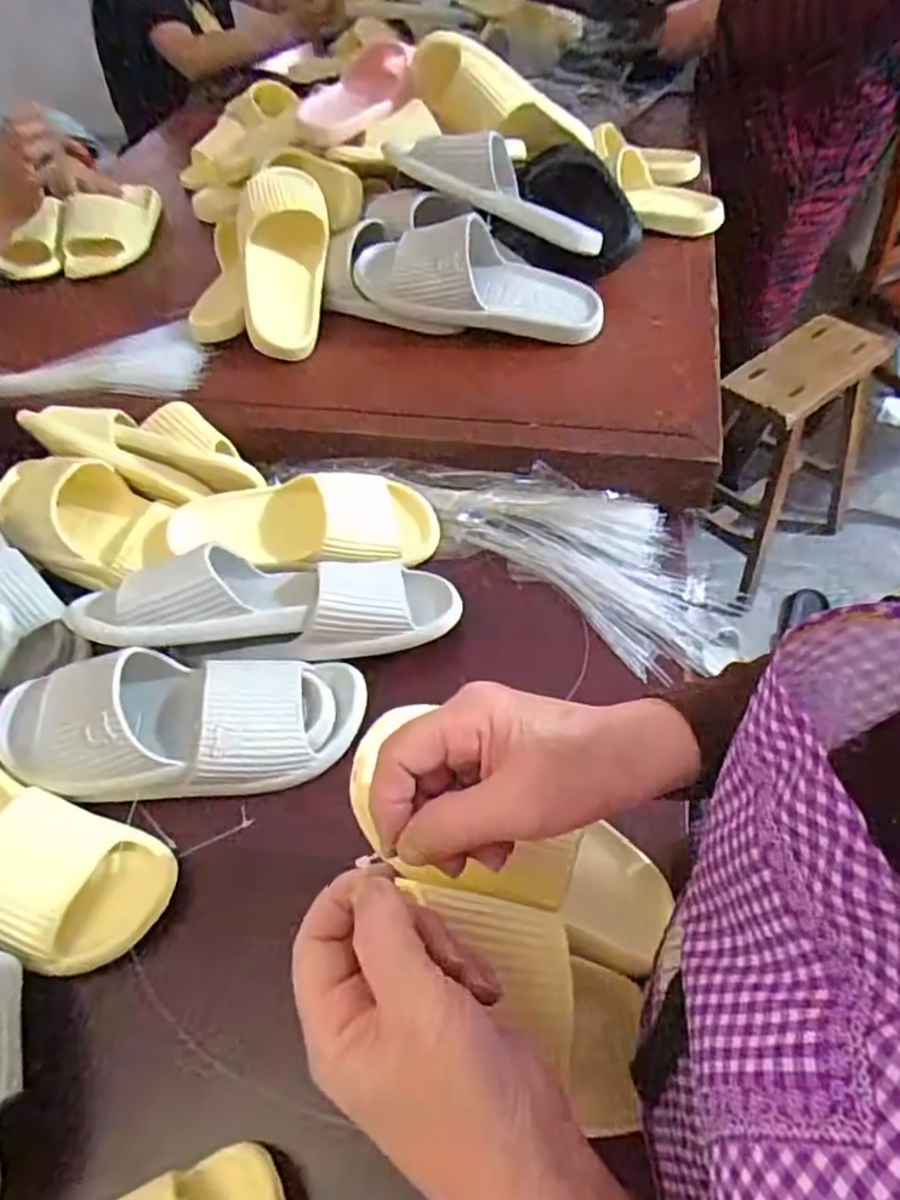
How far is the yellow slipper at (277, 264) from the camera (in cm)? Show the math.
Edges: (282, 166), (282, 360)
Physical size across the line of sight ≈ 22.2 cm
Size in the image = 360 - 166 = 194 px
Focal length ≈ 710 px
Depth = focal length · physical size / size in the image = 710 · 22.2 / 194 = 81.2 cm
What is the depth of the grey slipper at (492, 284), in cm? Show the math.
Edges: (353, 265), (602, 301)
Physical size across the line of sight ≈ 27.9 cm
Size in the image = √((602 - 353)² + (301 - 265)²) = 252 px
Depth = focal length · physical size / size in the image = 710 · 27.9 / 252 = 78.6 cm
